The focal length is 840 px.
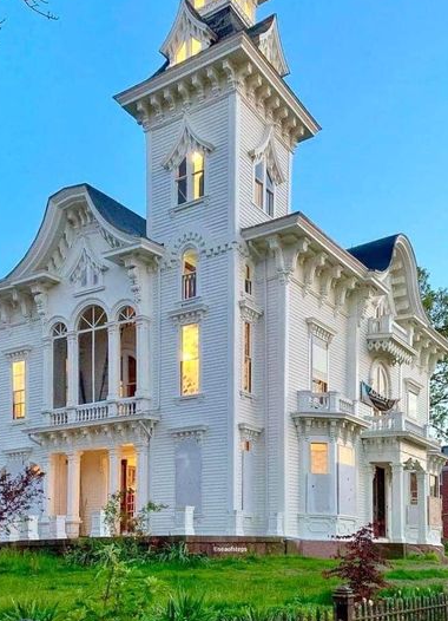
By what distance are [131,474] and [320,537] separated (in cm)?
706

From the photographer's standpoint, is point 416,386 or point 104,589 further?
point 416,386

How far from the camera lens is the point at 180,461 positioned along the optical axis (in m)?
26.1

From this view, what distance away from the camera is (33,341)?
3182 centimetres

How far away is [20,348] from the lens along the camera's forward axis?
32.1 meters

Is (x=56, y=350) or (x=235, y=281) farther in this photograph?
(x=56, y=350)

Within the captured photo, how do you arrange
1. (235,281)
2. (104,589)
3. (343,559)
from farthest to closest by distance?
(235,281) → (343,559) → (104,589)

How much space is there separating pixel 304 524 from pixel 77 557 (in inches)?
316

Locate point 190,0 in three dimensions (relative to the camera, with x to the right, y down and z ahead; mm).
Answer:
(-1311, -12055, 32749)

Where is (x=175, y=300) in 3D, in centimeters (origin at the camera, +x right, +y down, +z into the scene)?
(-160, -33, 2736)

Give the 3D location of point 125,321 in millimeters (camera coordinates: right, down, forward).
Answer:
(-3335, 379, 28384)

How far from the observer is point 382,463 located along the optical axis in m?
29.5

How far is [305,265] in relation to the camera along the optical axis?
27683 mm

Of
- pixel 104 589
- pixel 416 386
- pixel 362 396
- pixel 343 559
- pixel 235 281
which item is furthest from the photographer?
pixel 416 386

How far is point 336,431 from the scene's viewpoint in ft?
87.4

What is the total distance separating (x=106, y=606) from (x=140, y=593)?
0.32m

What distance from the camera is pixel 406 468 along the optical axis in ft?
100

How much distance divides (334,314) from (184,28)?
1156 cm

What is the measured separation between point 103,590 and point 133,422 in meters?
20.2

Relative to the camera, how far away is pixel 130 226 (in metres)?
30.3

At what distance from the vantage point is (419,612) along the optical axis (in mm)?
8934

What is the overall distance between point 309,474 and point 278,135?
12.0m

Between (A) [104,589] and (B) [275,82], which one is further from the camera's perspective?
(B) [275,82]
